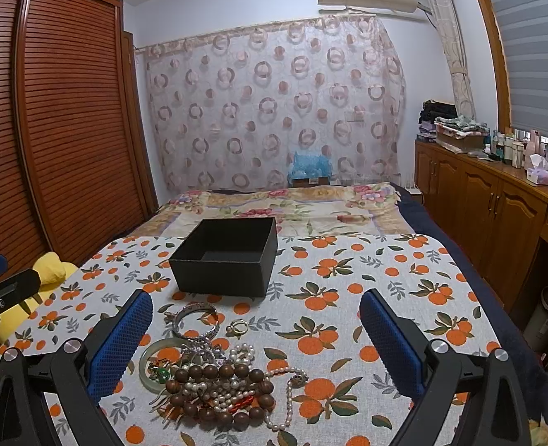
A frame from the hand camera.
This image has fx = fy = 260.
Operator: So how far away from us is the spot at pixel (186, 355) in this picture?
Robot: 0.241 m.
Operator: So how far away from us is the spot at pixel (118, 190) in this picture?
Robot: 1.161 m.
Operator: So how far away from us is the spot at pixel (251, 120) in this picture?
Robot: 2.070 m.
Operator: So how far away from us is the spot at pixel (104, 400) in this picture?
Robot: 0.171 m.
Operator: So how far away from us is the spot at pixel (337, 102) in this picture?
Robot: 1.937 m.
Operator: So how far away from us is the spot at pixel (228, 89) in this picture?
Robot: 1.964 m.
